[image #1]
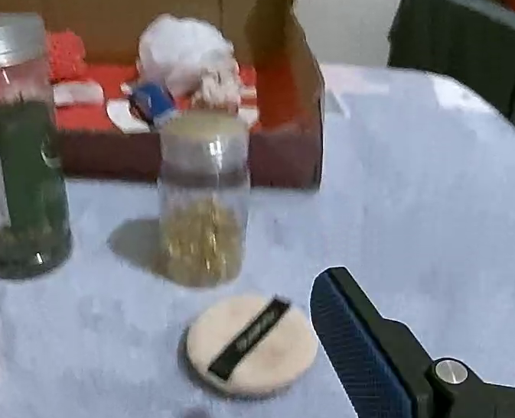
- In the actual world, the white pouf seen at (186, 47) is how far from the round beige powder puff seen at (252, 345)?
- 31 cm
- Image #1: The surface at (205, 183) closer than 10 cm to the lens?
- no
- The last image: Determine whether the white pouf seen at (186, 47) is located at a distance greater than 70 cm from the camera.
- no
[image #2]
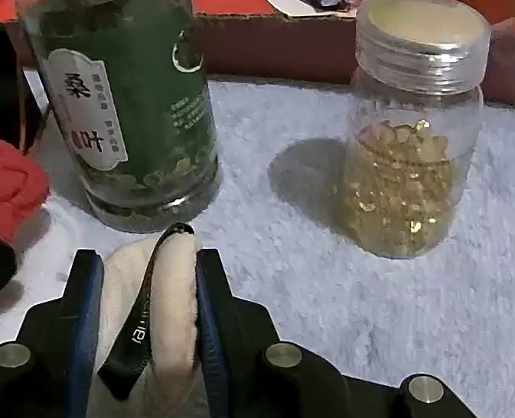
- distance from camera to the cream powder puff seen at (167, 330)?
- 10 cm
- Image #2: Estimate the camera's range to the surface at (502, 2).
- 23 cm
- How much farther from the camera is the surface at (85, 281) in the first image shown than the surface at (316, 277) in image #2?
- 7 cm
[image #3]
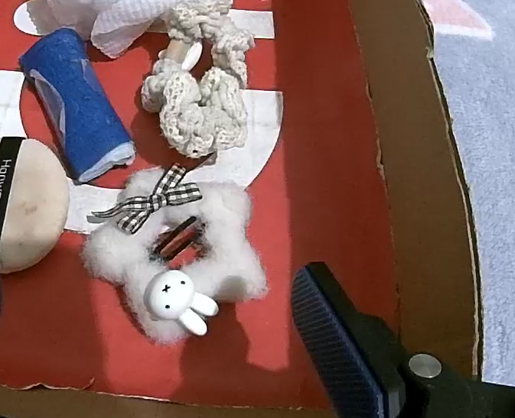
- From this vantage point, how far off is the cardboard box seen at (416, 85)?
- 14 cm
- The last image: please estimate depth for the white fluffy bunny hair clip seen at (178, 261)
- 16 cm
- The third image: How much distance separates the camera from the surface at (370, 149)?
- 17 cm
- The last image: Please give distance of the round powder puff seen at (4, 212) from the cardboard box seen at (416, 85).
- 14 cm
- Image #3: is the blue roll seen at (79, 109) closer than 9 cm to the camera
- no
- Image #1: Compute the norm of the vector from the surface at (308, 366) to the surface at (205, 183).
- 9 cm
